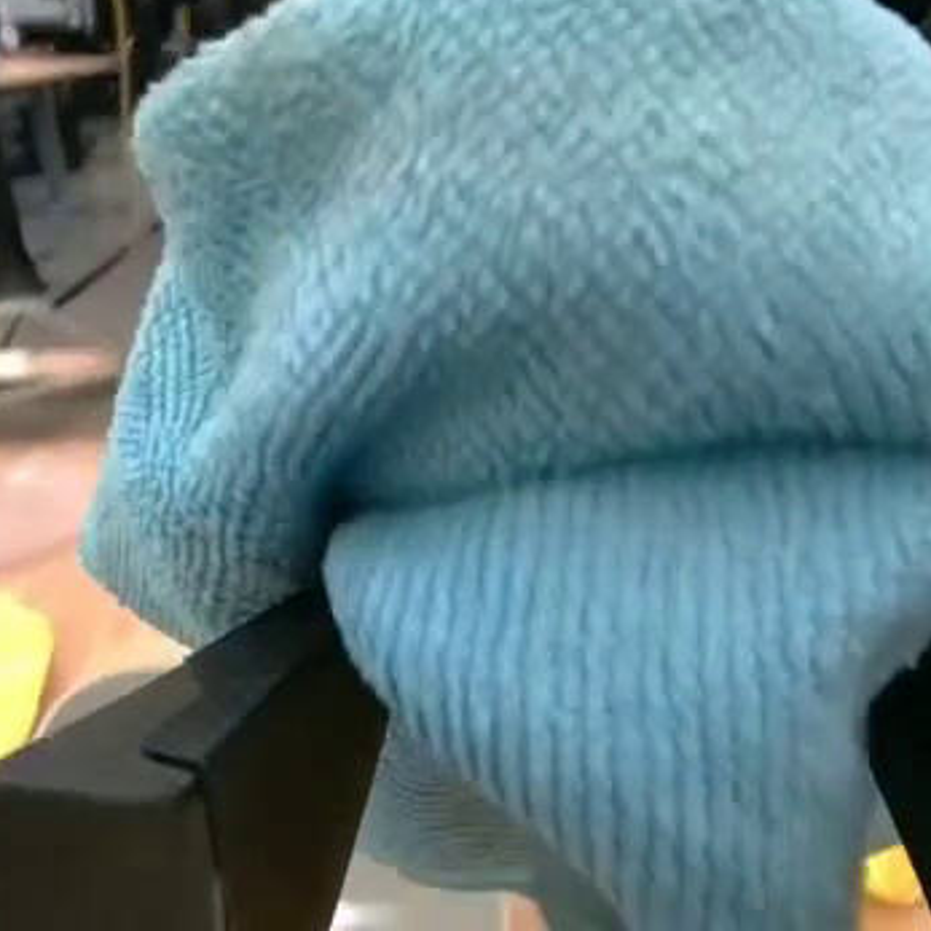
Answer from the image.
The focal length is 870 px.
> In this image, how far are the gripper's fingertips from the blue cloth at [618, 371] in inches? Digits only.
1.7
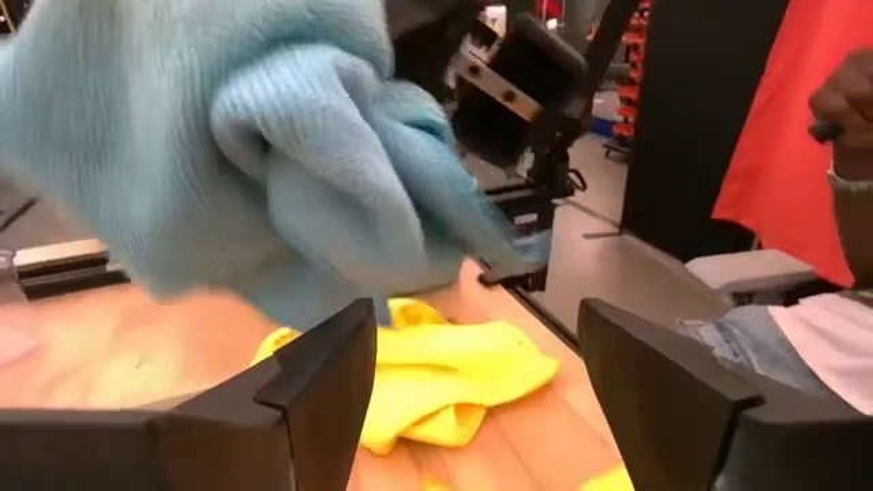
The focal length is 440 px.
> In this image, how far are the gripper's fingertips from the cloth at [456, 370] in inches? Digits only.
10.7
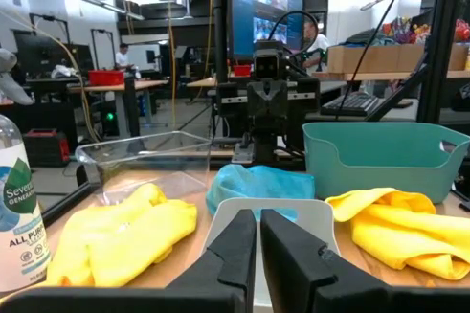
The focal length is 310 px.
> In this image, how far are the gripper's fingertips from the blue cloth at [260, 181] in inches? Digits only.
16.1
